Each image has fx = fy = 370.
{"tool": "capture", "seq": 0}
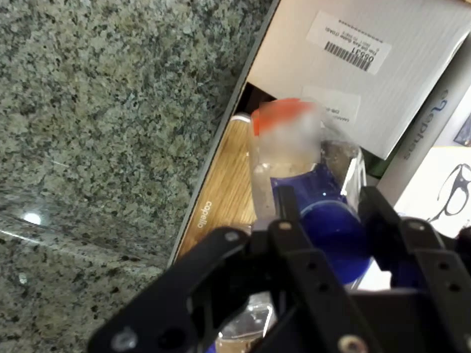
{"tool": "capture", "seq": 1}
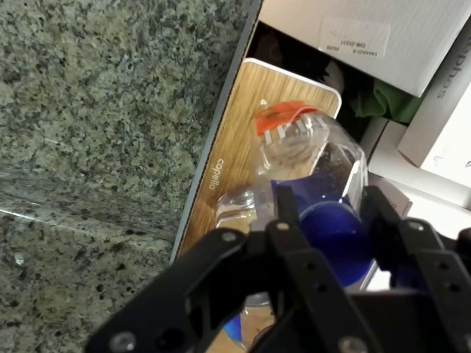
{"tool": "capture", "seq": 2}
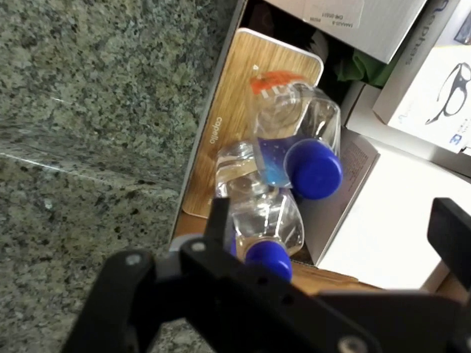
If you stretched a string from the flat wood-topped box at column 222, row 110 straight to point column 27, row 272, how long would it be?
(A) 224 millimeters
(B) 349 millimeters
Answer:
B
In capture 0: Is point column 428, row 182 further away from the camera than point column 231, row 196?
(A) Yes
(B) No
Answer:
B
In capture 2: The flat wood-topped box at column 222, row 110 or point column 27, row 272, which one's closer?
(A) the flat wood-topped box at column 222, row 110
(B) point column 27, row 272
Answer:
A
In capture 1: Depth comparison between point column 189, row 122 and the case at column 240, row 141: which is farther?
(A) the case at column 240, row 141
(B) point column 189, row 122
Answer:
B
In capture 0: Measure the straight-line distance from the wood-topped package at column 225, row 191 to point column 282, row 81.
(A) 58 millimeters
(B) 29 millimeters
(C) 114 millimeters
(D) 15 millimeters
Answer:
C
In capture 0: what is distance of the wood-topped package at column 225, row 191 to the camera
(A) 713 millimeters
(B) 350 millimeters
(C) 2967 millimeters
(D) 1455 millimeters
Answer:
B
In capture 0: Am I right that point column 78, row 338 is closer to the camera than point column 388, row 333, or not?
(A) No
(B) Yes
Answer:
A
